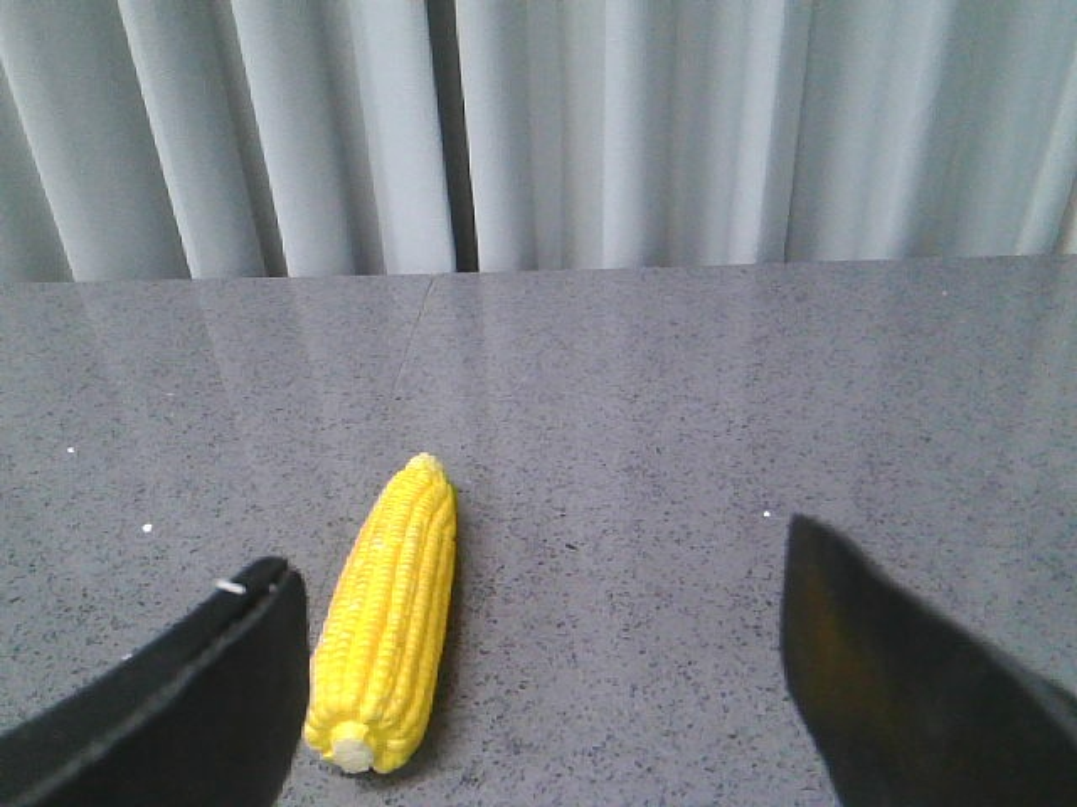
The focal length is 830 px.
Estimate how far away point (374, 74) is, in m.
0.668
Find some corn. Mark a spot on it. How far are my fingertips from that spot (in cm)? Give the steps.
Where the fingertips would meet: at (554, 611), depth ≈ 11.7 cm
Corn: at (376, 659), depth ≈ 31.4 cm
Forward = object depth − fingertip depth = 31.4 − 11.7 = 19.7 cm
Right of the fingertips ≈ -6.2 cm
Down from the fingertips ≈ 7.2 cm
Straight-line distance = √(forward² + right² + down²) = √(19.7² + (-6.2)² + 7.2²) = 21.9 cm
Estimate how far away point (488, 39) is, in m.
0.652
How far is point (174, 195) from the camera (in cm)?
71.3
